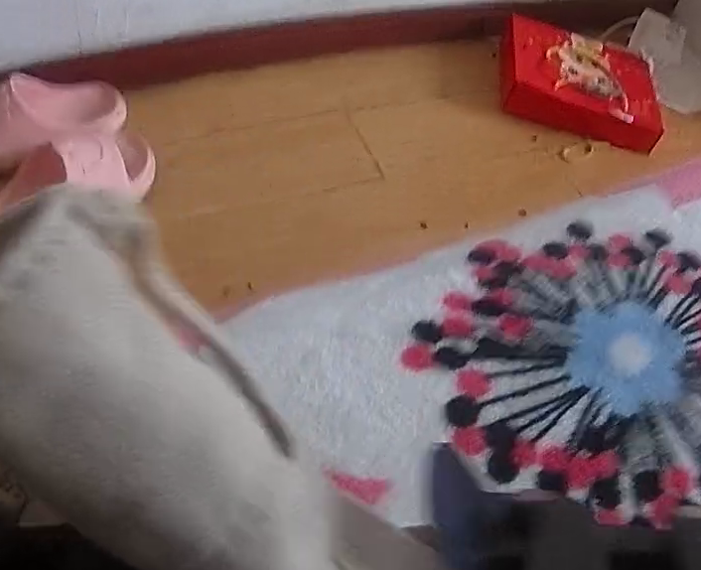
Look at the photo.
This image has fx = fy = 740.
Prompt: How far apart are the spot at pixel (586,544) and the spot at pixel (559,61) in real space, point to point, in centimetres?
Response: 119.0 cm.

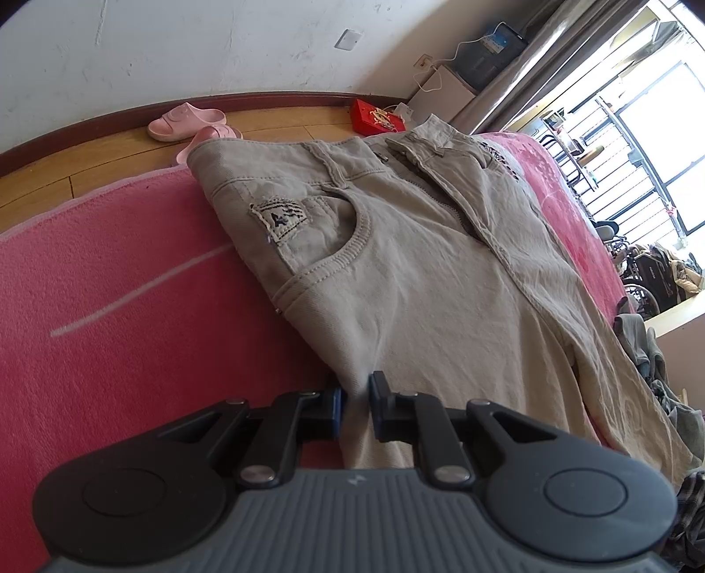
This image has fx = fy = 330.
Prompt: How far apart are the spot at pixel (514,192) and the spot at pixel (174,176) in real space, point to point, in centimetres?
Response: 37.7 cm.

